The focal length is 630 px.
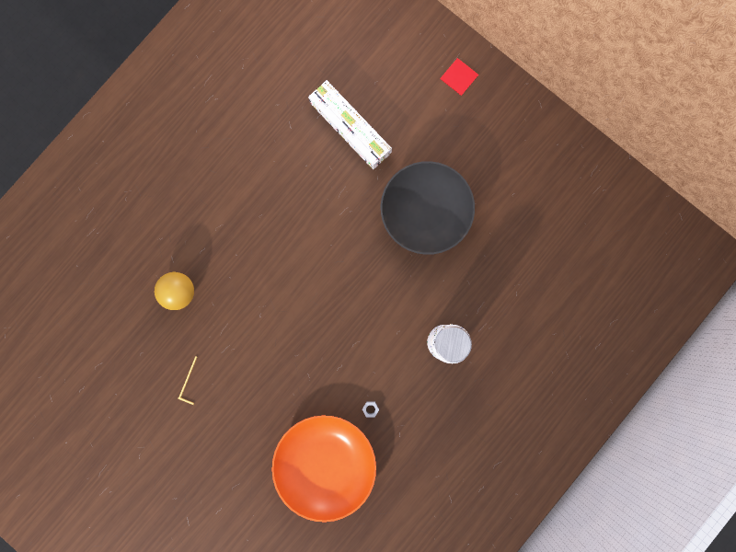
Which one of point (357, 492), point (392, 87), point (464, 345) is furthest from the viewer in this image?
point (392, 87)

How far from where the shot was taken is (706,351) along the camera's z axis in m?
1.05

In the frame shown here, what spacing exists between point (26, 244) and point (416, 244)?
0.71 meters

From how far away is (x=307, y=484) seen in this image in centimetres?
109.5

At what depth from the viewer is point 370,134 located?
1112mm

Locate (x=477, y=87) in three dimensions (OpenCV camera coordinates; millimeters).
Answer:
(201, -347, 1154)

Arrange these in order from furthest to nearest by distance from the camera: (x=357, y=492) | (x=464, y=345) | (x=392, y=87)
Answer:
(x=392, y=87)
(x=357, y=492)
(x=464, y=345)

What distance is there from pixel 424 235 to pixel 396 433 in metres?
0.36

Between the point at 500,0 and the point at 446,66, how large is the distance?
0.16 metres

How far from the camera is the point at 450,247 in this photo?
1.08 metres

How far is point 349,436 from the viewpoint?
43.01 inches

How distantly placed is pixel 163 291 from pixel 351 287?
0.33 m

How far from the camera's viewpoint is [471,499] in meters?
1.09

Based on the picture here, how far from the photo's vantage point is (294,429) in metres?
1.08

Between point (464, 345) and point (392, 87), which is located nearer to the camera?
point (464, 345)

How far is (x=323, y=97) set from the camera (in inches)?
44.04

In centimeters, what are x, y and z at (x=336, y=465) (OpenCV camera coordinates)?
(-5.6, 33.1, 109.8)

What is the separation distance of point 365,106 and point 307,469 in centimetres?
66.2

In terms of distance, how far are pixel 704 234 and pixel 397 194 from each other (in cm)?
55.7

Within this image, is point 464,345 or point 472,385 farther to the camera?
point 472,385

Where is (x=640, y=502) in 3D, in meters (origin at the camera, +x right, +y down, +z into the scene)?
(0.389, 0.324, 0.894)

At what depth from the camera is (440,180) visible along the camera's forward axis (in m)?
1.12
